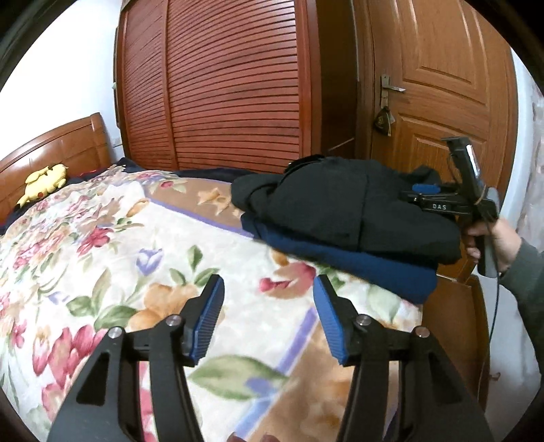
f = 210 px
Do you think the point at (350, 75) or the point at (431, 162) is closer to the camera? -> point at (350, 75)
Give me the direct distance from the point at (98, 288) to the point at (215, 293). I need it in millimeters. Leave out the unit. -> 393
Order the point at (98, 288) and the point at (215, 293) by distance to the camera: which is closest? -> point at (215, 293)
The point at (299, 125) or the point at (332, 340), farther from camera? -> point at (299, 125)
